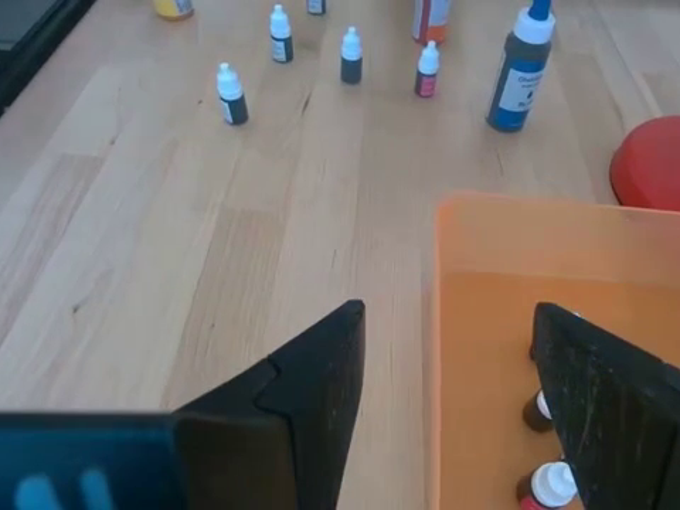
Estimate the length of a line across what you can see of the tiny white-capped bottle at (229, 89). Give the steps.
Physical size ≈ 4.6 cm
Endpoints: (224, 62), (237, 123)
Apparent size = √((237 - 224)² + (123 - 62)²) = 62 px
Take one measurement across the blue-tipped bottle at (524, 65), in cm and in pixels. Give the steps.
Physical size ≈ 3.1 cm
Endpoints: (503, 59), (543, 71)
Apparent size = √((543 - 503)² + (71 - 59)²) = 42 px
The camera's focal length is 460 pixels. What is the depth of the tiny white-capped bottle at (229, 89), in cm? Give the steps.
Distance = focal length × physical size / apparent size = 460 × 4.6 / 62 = 34.1 cm
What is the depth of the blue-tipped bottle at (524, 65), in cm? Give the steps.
Distance = focal length × physical size / apparent size = 460 × 3.1 / 42 = 34.0 cm
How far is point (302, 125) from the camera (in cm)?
38.1
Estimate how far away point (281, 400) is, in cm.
6.4
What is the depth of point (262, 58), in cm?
43.0
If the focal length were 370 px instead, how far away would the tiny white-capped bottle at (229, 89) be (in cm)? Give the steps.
Distance = focal length × physical size / apparent size = 370 × 4.6 / 62 = 27.5 cm
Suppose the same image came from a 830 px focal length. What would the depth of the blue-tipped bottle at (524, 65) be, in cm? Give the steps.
Distance = focal length × physical size / apparent size = 830 × 3.1 / 42 = 61.3 cm
